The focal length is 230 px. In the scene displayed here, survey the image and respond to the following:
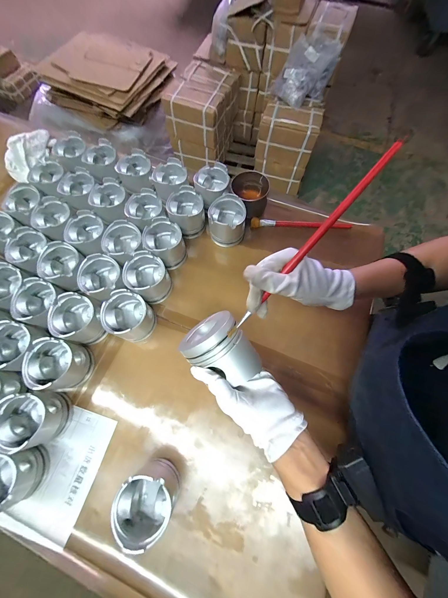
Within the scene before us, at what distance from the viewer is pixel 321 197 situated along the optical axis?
73.89 inches

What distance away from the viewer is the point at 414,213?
6.200ft

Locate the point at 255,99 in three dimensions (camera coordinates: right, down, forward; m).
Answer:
(0.222, -1.431, 1.637)

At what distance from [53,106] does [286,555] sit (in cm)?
235.4

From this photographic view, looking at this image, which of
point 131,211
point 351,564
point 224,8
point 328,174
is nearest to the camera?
point 351,564

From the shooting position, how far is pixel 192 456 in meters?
0.443

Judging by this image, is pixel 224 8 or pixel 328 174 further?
pixel 328 174

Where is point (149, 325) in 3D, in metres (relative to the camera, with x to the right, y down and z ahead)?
(-0.167, 0.060, 0.509)

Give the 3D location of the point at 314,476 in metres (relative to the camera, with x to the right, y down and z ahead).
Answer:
(0.104, 0.203, 0.261)

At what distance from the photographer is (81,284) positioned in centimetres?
49.0

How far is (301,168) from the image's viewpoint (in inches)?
57.96

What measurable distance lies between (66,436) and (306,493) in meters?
0.460

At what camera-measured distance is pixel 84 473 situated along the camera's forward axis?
1.447ft

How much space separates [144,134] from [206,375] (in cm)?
183.3

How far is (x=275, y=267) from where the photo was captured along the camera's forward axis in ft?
0.889

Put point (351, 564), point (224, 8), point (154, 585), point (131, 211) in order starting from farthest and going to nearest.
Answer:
point (224, 8), point (131, 211), point (154, 585), point (351, 564)

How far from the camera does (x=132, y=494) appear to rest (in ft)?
1.261

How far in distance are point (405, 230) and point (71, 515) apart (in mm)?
2482

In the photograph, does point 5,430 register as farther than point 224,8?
No

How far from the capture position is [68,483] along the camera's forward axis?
0.435 metres

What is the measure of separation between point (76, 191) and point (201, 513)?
0.797m

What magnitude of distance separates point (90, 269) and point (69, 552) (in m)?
0.518
